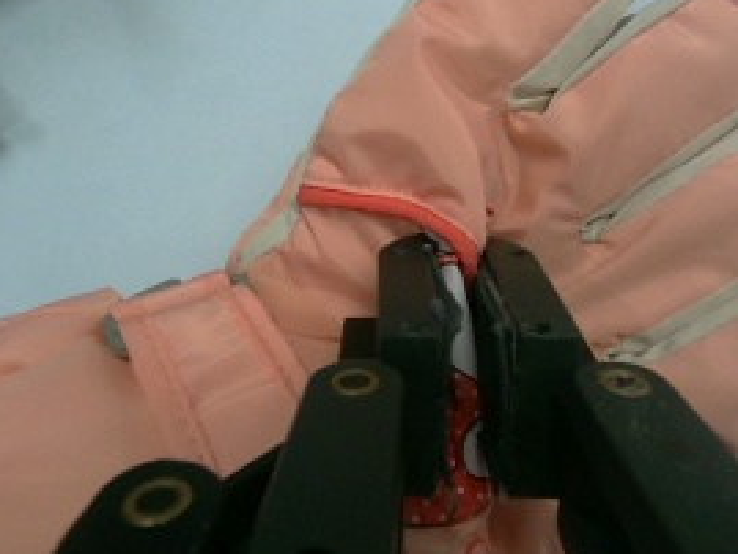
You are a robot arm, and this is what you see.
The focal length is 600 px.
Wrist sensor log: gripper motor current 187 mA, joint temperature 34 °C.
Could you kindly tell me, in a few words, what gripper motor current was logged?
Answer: It was 187 mA.
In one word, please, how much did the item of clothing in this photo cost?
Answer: Unknown.
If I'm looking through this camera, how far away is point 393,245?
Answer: 9.5 centimeters
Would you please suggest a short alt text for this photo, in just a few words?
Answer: Black gripper over a padded pink glove.
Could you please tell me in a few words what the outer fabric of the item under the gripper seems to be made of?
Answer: Smooth synthetic fabric, perhaps nylon or polyester.
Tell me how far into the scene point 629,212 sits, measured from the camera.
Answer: 9.7 centimeters
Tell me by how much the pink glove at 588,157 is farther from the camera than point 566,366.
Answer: 2.3 centimeters
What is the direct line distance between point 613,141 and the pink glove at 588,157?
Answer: 0.5 centimeters
